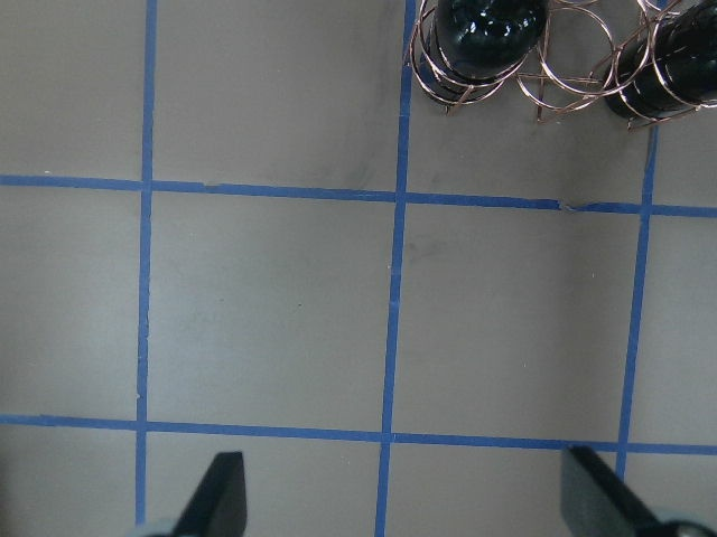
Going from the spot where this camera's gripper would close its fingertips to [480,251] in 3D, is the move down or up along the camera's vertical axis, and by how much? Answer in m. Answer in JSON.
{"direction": "up", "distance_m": 0.074}

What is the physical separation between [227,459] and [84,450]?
0.476m

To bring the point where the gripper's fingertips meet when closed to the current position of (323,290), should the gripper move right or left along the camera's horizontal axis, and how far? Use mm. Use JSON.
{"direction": "left", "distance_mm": 52}

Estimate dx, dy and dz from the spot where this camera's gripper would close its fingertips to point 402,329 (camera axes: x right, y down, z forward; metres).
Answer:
(0.026, 0.003, 0.350)

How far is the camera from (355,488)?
1.719 feet

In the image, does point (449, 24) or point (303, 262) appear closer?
point (449, 24)

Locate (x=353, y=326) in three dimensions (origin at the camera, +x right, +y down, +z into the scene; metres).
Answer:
(-0.012, 0.060, 0.509)

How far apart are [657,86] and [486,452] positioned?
0.364 metres

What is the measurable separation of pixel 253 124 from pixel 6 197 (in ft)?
0.821

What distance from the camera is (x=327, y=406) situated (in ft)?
1.695

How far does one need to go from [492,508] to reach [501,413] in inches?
3.95

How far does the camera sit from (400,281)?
19.90 inches

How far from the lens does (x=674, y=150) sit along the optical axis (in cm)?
49.4

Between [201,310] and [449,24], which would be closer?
[449,24]

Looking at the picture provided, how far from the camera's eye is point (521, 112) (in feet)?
1.611

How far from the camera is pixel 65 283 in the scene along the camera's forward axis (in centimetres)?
50.5

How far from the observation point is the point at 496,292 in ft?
1.662

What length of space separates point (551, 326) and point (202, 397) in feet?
1.159

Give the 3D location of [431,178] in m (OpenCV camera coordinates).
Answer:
(0.064, -0.083, 0.497)

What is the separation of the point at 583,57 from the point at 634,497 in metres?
0.466

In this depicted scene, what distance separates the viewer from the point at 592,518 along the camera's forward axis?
12.6cm

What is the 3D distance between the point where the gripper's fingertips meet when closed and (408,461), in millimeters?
389

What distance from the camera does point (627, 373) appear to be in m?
0.514

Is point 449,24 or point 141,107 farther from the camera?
point 141,107

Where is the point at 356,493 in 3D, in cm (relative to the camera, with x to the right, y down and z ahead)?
(-0.9, 23.2, 52.5)
